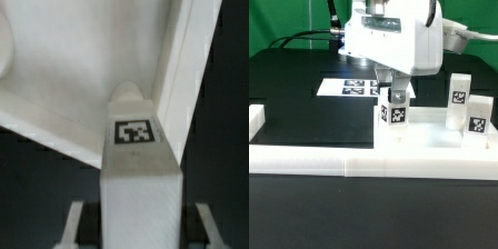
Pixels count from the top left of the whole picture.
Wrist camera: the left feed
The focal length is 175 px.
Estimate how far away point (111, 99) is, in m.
0.160
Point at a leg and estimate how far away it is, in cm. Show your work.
Pixel: (136, 167)
Endpoints: (102, 166), (179, 166)
Span in the image = 179 - 102 = 77 px
Physical span ≈ 3.2 cm
Depth = focal length × physical span / span in the image = 175 × 3.2 / 77 = 7.3 cm
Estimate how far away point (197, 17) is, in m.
0.128
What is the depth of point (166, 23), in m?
0.152
